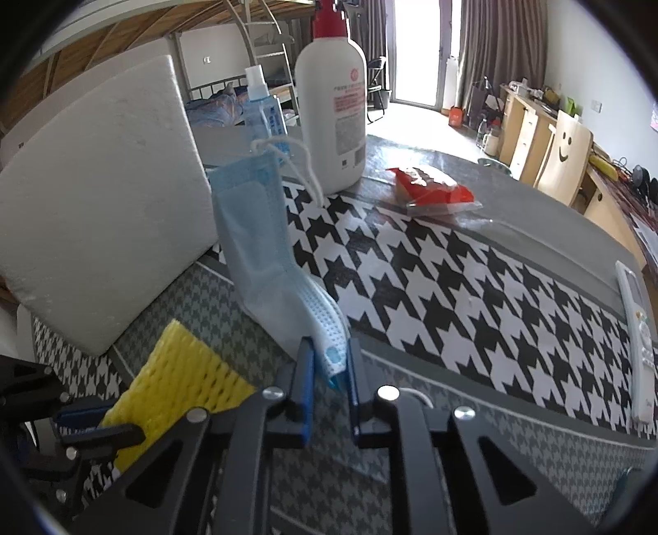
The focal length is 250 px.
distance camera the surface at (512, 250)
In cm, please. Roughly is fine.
18 cm
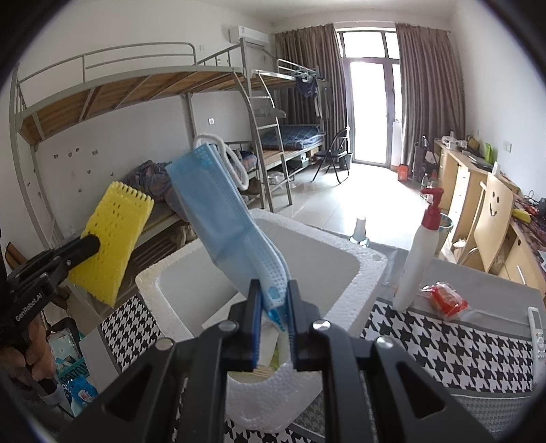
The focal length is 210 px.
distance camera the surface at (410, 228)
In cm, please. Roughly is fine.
172 cm
